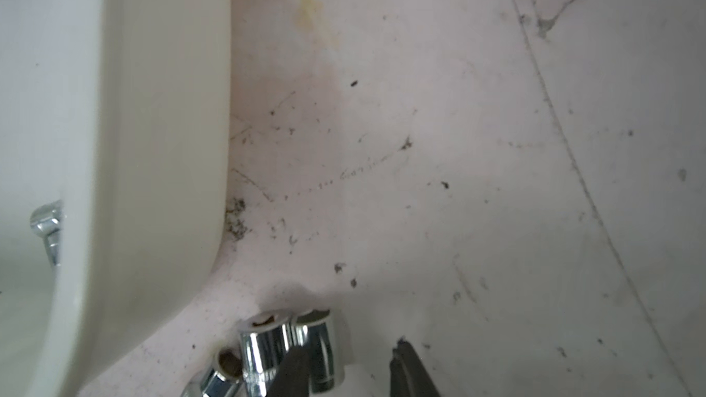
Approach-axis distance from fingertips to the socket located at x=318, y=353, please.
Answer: The approach-axis offset between the TCP and the socket located at x=318, y=353 is 0.6 cm.
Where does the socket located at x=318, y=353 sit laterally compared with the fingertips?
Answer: Lining my fingers up with the socket located at x=318, y=353 takes a sideways move of 0.9 cm left.
